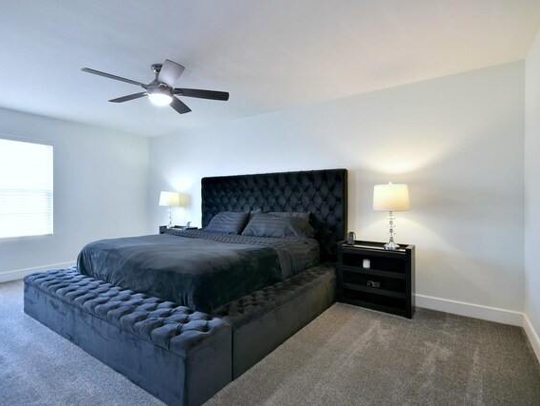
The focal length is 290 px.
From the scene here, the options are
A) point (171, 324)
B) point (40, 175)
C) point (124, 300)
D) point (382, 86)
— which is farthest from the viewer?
point (40, 175)

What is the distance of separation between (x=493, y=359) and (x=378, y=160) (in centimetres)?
221

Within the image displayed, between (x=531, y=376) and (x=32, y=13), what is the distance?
432 cm

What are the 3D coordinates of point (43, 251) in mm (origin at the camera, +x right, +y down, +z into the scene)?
(-3661, 780, 4536)

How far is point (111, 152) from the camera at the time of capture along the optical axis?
5.49m

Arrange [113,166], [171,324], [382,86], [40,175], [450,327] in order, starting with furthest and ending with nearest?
1. [113,166]
2. [40,175]
3. [382,86]
4. [450,327]
5. [171,324]

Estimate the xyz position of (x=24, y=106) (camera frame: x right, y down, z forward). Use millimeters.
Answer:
(-3495, -1374, 3987)

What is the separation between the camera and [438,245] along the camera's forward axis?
3.23 m

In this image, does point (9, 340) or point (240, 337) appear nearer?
point (240, 337)

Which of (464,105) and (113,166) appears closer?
(464,105)

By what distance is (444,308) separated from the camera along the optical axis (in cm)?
319

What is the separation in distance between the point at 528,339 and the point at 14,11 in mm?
4771

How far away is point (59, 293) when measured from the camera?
2.45m

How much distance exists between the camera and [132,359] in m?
1.84

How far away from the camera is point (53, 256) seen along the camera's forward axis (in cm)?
467

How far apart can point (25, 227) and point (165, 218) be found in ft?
7.41

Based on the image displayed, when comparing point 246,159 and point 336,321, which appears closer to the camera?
point 336,321

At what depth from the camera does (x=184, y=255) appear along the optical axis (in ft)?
7.95

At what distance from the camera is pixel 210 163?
5241 mm

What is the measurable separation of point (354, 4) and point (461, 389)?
262cm

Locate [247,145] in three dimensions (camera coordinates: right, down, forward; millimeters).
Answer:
(-382, -937, 4755)

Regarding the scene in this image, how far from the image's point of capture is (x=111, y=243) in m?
3.02

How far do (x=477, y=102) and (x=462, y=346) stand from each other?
2.34 meters
